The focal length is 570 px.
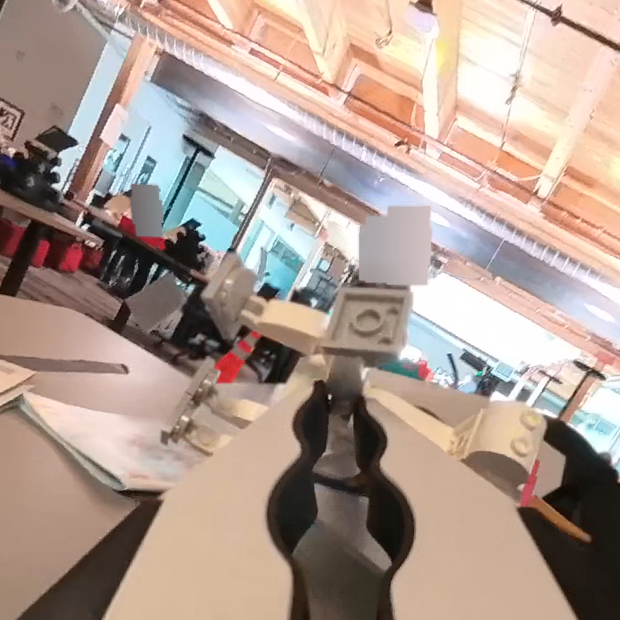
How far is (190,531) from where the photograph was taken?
0.278ft

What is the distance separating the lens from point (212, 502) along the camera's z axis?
0.300 ft

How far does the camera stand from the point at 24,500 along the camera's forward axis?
288 mm

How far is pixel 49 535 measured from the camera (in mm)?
266

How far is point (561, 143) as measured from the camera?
4897mm

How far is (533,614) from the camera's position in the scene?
0.066m

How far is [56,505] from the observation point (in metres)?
0.298
